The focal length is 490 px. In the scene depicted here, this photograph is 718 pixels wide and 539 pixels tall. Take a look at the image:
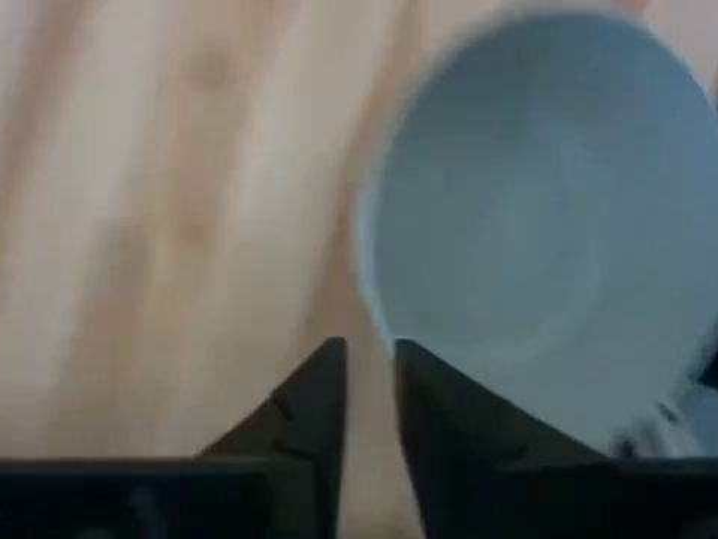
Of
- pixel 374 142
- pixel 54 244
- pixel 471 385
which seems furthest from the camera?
pixel 374 142

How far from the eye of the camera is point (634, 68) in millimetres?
206

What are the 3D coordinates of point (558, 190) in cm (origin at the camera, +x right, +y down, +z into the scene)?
(10.1, -4.0, 25.3)

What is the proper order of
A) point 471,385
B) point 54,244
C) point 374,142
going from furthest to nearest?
point 374,142
point 54,244
point 471,385

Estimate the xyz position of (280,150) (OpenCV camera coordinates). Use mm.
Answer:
(-35, -53, 214)

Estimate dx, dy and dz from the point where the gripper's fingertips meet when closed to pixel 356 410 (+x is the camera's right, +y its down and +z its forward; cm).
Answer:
(-0.4, 4.9, 12.6)

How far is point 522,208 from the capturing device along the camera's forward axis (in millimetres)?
259

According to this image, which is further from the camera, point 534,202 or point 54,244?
point 534,202

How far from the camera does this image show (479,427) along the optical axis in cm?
6.6

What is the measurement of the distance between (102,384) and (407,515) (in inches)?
6.44

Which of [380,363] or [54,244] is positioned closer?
[54,244]

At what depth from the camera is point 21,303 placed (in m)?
0.182

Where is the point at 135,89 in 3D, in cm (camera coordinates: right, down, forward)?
(-9.1, -7.4, 19.2)

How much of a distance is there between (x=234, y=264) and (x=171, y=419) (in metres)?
0.073

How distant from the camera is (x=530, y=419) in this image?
0.224 feet

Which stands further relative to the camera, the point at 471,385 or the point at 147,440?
the point at 147,440

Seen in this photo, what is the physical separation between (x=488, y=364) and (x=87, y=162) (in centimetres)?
20.4

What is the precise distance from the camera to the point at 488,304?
0.256 metres

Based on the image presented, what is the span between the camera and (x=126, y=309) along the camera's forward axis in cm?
19.6

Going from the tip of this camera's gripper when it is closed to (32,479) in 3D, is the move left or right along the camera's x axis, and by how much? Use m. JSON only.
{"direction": "left", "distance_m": 0.026}

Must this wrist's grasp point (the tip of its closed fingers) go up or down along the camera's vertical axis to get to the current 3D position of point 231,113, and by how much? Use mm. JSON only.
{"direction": "up", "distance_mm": 87}

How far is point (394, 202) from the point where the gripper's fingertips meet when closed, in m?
0.131

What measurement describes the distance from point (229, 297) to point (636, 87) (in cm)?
19.5

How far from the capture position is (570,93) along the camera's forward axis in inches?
8.67

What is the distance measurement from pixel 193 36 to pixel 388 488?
229 mm

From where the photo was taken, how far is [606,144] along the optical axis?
23.1 centimetres
